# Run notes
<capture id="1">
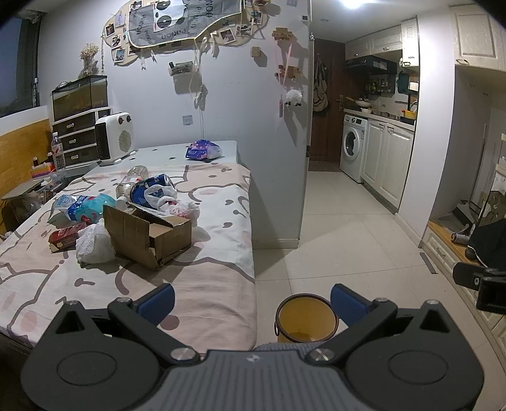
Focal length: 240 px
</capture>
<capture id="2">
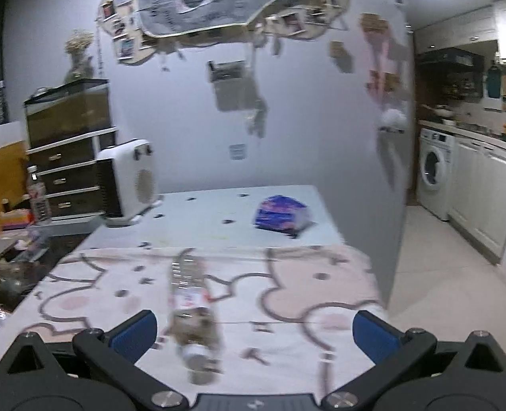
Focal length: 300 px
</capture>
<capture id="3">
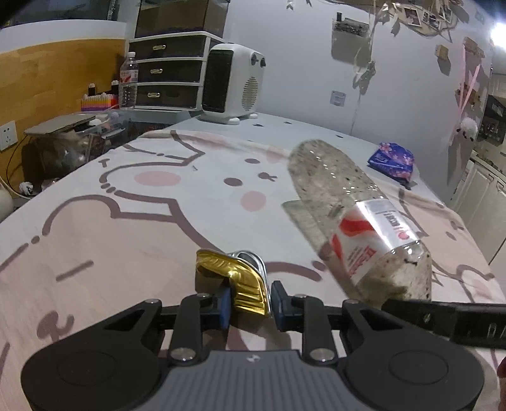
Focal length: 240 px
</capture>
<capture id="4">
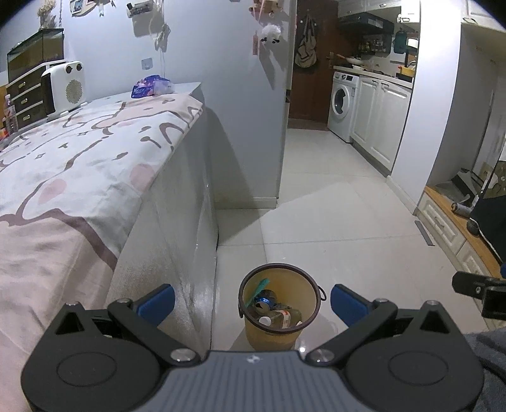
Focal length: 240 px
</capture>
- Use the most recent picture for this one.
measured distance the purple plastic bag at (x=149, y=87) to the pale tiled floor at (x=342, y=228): 120.9 cm
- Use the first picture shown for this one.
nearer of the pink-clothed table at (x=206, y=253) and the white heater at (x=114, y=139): The pink-clothed table
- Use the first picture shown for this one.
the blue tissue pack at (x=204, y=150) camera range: 84.9 cm
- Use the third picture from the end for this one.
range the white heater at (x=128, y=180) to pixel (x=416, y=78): 324.1 cm
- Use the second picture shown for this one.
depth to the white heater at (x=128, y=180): 81.5 cm
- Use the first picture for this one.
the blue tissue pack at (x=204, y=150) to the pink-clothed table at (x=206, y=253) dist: 59.4 cm
